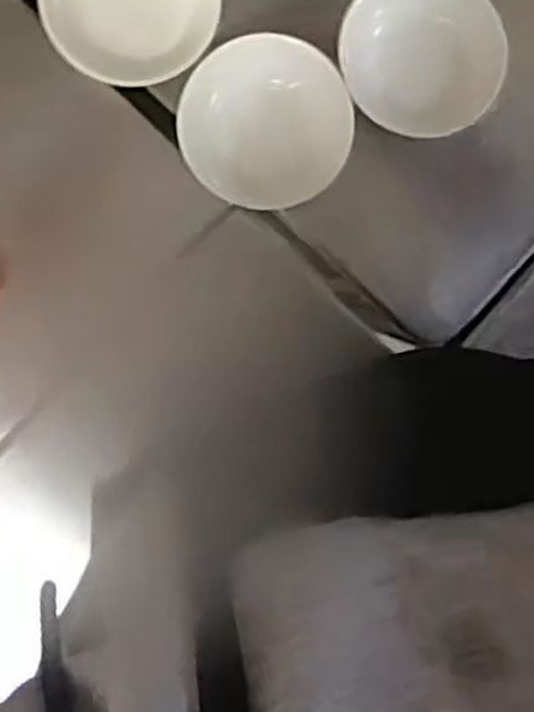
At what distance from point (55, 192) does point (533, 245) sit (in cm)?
32.4

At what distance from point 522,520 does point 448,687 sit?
54 mm

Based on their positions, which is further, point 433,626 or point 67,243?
point 67,243

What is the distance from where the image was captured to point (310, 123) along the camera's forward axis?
0.453 meters

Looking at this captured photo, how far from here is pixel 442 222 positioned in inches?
19.74

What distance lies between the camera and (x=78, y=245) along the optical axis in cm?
62.7

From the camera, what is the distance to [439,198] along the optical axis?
0.501m

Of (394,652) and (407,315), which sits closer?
(394,652)

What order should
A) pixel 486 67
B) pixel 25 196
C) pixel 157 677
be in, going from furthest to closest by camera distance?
pixel 25 196, pixel 486 67, pixel 157 677

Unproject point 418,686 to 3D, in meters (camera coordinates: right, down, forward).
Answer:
(0.038, 0.081, 0.229)

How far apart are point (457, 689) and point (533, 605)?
0.102 ft

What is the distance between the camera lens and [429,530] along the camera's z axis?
0.262m

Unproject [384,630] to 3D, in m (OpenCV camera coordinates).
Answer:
(0.031, 0.071, 0.239)

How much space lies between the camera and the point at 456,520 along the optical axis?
0.865ft

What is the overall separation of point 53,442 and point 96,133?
238mm

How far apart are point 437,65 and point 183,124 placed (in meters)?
0.137

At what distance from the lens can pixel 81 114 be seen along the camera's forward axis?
61.2 centimetres

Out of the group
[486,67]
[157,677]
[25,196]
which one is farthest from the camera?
[25,196]

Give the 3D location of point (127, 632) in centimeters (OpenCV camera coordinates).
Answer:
(-3.4, 6.7, 23.5)

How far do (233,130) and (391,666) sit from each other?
0.300m

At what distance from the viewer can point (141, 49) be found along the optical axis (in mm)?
456

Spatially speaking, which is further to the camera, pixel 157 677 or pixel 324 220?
pixel 324 220

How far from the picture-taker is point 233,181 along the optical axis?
1.519ft
